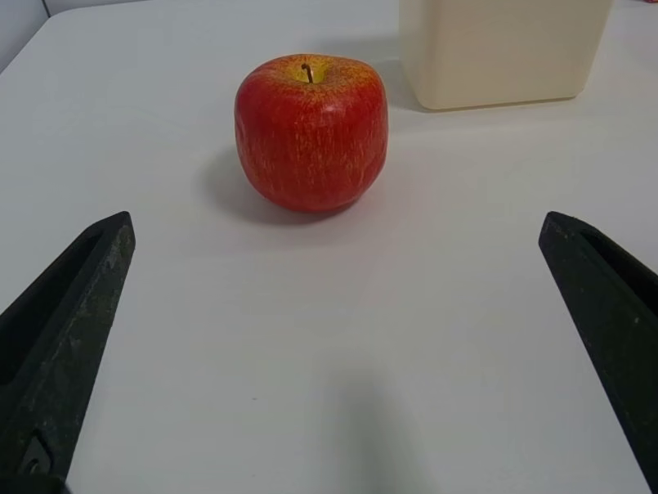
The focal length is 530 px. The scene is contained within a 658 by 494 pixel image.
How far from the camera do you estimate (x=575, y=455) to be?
0.581 feet

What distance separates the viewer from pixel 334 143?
9.11 inches

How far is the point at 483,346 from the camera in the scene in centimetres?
21.0

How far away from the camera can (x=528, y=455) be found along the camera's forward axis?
0.581 feet

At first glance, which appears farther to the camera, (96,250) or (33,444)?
(96,250)

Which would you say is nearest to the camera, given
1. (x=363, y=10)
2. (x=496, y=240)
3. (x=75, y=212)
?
(x=496, y=240)

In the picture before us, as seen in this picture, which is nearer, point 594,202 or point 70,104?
point 594,202

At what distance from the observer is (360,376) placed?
0.201 m

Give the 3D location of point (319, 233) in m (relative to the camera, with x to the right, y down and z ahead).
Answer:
(-0.005, -0.007, 0.263)

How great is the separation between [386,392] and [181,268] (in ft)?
0.373

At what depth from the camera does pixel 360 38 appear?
1.474ft

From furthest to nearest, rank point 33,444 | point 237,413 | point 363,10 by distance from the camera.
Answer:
point 363,10
point 237,413
point 33,444

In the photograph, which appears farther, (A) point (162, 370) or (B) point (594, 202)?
(B) point (594, 202)

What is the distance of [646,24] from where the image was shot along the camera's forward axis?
1.437 ft

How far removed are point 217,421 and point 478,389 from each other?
0.095 m

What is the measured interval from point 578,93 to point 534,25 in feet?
0.210

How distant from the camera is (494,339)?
21.2 cm

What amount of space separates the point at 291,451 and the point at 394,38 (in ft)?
1.204

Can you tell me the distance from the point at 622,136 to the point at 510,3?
0.102m

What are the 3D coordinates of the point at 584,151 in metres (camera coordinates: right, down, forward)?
(0.145, -0.054, 0.307)

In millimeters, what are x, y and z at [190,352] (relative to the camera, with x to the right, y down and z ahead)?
(-57, 43, 211)

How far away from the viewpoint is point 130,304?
23.2 cm

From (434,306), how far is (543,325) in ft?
0.140
